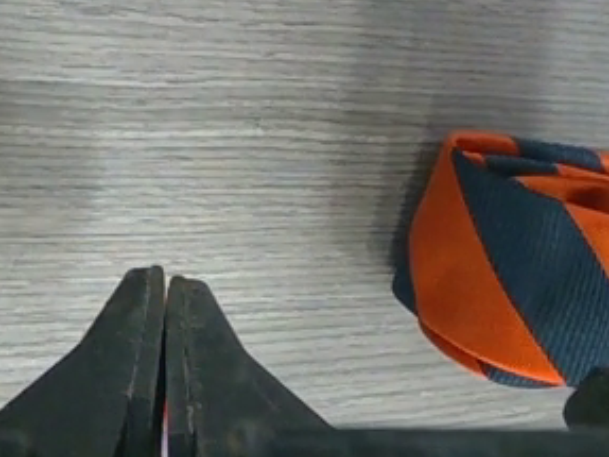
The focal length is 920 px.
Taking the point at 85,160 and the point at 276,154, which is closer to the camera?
the point at 85,160

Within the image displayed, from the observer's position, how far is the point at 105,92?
0.593 feet

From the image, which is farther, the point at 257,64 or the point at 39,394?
the point at 257,64

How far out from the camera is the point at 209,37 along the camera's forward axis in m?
0.187

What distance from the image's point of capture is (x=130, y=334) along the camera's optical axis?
111 mm

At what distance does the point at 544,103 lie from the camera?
237mm

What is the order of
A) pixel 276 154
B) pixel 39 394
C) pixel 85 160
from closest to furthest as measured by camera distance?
pixel 39 394
pixel 85 160
pixel 276 154

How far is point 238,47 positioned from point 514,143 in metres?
0.078

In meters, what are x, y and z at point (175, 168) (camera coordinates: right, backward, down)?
(-0.028, -0.194, -0.013)

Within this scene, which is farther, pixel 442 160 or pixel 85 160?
pixel 442 160

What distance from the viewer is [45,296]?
0.190 metres

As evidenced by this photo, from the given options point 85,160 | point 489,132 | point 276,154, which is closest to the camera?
point 85,160

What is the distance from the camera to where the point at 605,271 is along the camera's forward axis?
0.633ft

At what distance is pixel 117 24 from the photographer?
177 mm

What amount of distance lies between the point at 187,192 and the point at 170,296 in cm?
7.0

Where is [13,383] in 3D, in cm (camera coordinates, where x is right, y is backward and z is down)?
(-6.3, -19.4, 3.4)

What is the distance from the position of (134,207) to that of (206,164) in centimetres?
1.8

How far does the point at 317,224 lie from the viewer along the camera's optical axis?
21.7 centimetres

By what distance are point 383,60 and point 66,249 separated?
8.2 cm

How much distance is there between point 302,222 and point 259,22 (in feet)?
0.158

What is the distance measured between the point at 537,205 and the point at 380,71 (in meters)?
0.047

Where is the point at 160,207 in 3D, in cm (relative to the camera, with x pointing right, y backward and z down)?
(-3.1, -19.6, -0.5)

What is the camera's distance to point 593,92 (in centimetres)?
24.3
